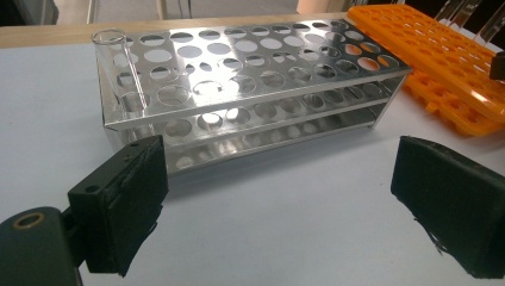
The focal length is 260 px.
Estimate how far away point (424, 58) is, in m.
0.295
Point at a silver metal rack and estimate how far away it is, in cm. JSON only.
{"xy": [255, 88], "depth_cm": 17.8}
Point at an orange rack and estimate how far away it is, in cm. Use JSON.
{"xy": [449, 84], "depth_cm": 27.4}
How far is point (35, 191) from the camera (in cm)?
18.7
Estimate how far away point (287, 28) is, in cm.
24.6
